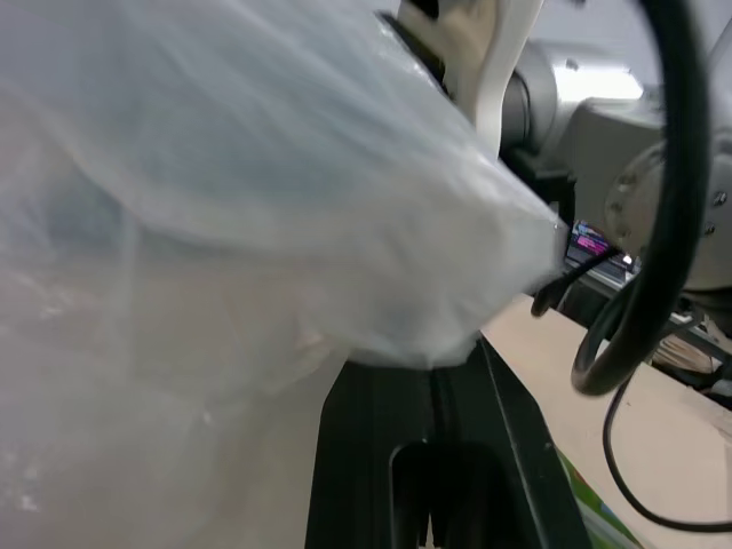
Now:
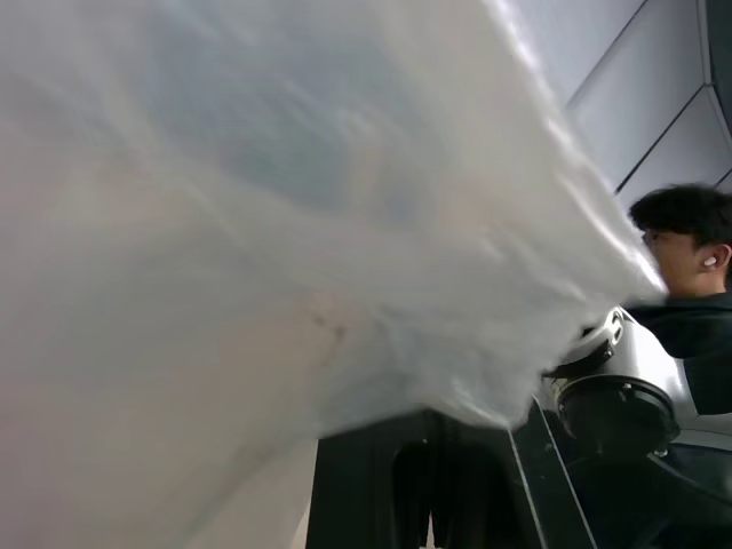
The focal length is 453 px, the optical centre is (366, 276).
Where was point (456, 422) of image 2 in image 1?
on the gripper
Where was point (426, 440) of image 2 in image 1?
on the gripper
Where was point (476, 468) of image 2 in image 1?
on the gripper
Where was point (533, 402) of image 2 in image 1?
on the gripper
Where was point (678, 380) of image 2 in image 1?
out of view
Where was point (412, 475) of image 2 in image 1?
on the gripper
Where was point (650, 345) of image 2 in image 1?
out of view
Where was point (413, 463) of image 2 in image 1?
on the gripper
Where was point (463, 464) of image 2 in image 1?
on the gripper
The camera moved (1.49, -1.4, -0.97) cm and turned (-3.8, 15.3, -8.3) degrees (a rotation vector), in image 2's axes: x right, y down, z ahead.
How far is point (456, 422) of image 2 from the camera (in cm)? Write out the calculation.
In image 1: it moves with the camera, so can't triangulate
Estimated depth ≈ 6.3 cm
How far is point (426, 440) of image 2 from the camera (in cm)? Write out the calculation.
In image 1: it moves with the camera, so can't triangulate
Estimated depth ≈ 6.0 cm
